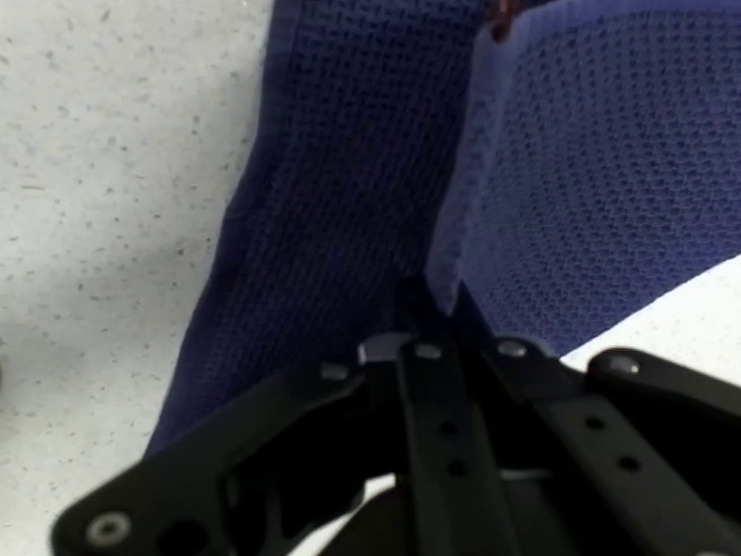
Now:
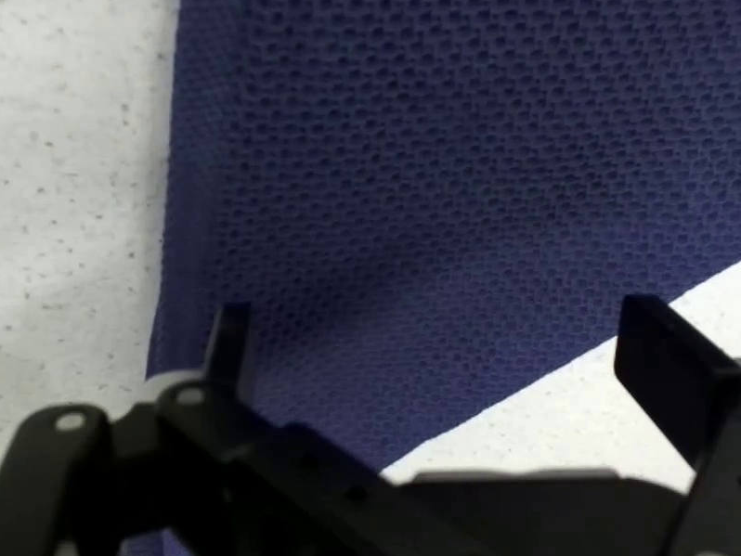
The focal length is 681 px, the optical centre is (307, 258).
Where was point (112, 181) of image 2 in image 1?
[174, 184]
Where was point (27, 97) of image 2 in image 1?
[111, 106]
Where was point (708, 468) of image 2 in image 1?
on the gripper
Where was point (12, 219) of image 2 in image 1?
[79, 215]
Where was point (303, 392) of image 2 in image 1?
hidden
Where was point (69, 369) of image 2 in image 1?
[107, 357]
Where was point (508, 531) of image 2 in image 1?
on the gripper
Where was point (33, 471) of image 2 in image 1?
on the gripper
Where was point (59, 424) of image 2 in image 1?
on the gripper
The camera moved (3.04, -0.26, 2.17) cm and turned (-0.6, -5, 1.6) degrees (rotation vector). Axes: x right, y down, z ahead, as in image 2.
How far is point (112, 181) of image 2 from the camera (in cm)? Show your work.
Same point in image 1: (174, 184)
Lens distortion: small
Without the rotation = (174, 184) rotated by (0.6, 5, -1.6) degrees = (233, 181)
Parallax in x = 233 - 112 = 121 px
Pixels from centre = 233 - 307 = -74 px
Depth = (focal length × move right - pixels from centre × move ahead) / parallax = (681 × 3.04 - (-74) × 2.17) / 121 = (2070.24 - (-160.58)) / 121 = 2230.82 / 121 = 18.4 cm
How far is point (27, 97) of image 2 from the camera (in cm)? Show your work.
Same point in image 1: (111, 106)
Lens distortion: small
Without the rotation = (111, 106) rotated by (0.6, 5, -1.6) degrees = (169, 106)
Parallax in x = 169 - 27 = 142 px
Pixels from centre = 169 - 307 = -138 px
Depth = (focal length × move right - pixels from centre × move ahead) / parallax = (681 × 3.04 - (-138) × 2.17) / 142 = (2070.24 - (-299.46)) / 142 = 2369.7 / 142 = 16.7 cm
